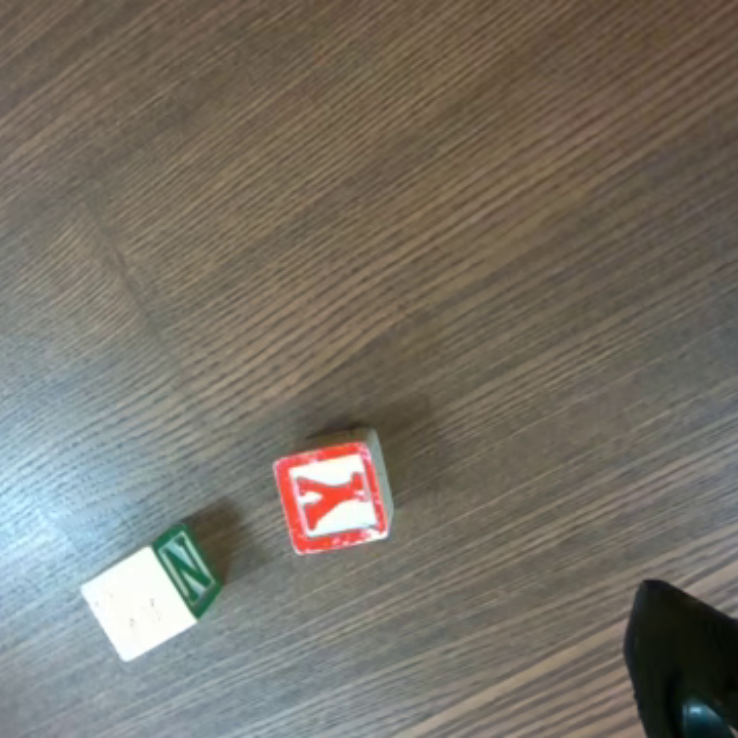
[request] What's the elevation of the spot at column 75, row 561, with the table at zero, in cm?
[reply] 0.0 cm
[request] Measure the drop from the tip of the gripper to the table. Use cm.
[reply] 13.4 cm
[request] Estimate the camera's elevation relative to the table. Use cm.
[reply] 22.4 cm
